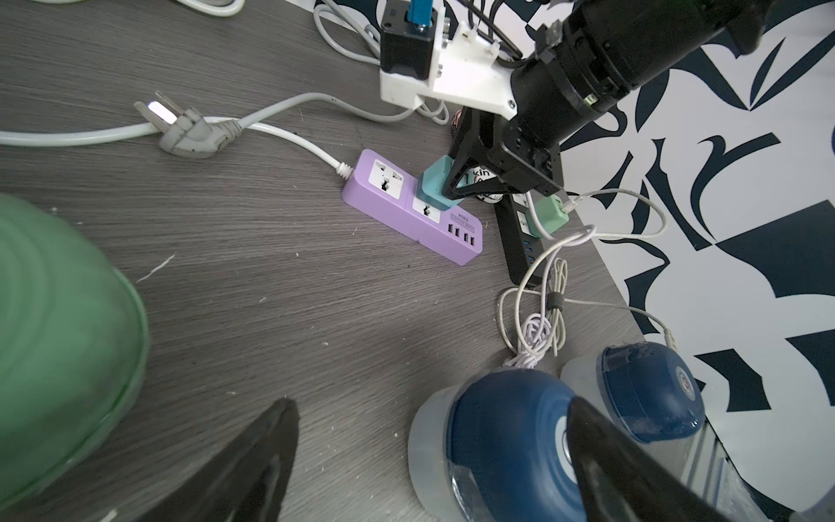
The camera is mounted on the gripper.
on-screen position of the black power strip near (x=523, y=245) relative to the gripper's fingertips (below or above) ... Above.
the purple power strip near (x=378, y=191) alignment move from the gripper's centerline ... Left: 4.4 centimeters, up: 1.1 centimeters.
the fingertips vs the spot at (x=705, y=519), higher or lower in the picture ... Higher.
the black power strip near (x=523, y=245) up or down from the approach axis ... Down.
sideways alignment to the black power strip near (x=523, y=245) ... Right: 13.1 centimeters.
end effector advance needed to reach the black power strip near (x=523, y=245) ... 28.8 centimeters.
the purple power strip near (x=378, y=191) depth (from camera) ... 27.6 centimeters.
